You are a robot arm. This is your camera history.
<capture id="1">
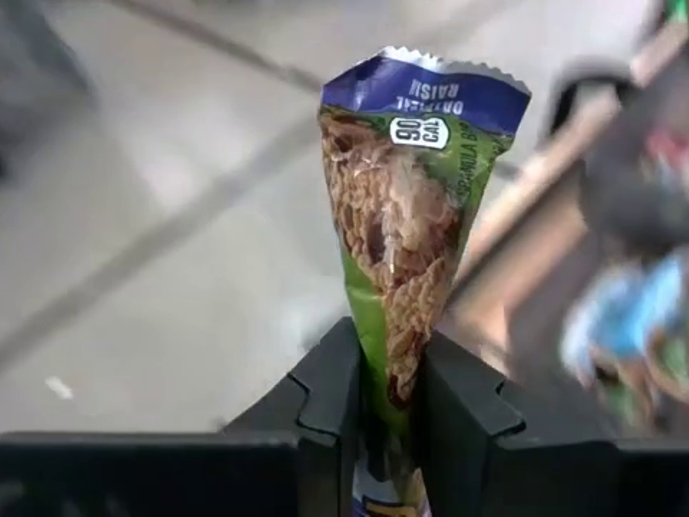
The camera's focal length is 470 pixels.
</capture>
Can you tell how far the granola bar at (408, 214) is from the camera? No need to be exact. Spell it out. Three inches.
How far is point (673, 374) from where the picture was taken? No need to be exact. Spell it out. Thirteen inches.
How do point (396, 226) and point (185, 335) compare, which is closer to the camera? Point (396, 226).
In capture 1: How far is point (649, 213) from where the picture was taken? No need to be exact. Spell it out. Sixteen inches.
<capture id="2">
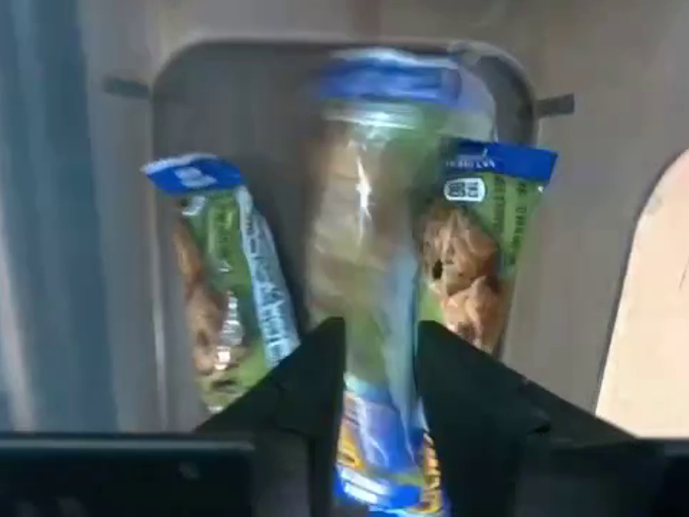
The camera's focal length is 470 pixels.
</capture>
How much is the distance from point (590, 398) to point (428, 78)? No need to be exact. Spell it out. Five inches.
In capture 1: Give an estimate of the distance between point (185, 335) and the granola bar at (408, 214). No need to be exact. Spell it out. Sixty inches.
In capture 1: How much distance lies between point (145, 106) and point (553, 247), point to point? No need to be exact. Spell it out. Ninety-eight inches.
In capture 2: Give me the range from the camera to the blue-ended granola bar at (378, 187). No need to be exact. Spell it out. Five inches.
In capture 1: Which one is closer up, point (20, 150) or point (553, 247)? Point (553, 247).
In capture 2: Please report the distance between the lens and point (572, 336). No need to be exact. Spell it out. Seven inches.
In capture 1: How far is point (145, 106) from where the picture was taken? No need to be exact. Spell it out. Ninety-six inches.
